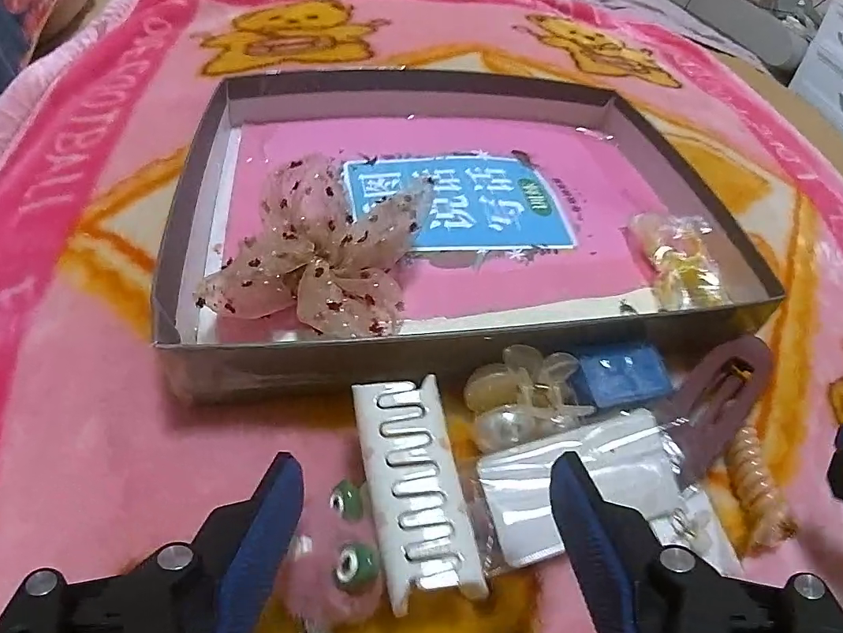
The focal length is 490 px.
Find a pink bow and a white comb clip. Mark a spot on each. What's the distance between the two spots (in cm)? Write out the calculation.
Pink bow: at (321, 260), depth ≈ 19.3 cm
White comb clip: at (426, 538), depth ≈ 12.8 cm
Gap in the image plane ≈ 9.8 cm
Depth gap = 19.3 - 12.8 = 6.5 cm
Straight-line distance = √(gap in the image plane² + depth gap²) = √(9.8² + 6.5²) = 11.8 cm
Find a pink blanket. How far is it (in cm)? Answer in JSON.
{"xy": [19, 435], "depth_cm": 15.4}
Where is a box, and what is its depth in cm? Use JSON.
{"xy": [597, 153], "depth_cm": 32.9}
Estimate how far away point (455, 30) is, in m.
0.459
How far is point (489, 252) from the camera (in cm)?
24.7
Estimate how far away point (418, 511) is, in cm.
13.3
